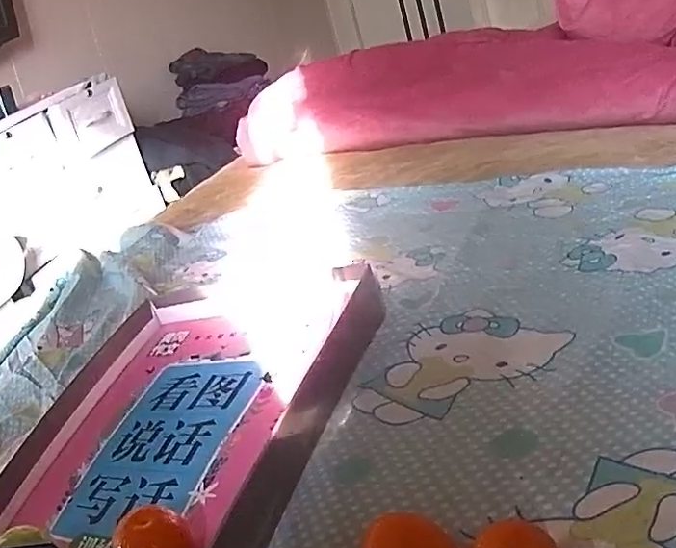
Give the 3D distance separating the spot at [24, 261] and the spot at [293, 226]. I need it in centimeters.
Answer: 104.8
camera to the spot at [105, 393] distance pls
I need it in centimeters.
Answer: 44.9
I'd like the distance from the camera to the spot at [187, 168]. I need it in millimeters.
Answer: 1814
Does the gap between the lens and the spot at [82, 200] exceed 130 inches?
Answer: no
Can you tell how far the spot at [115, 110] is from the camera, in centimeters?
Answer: 165.5
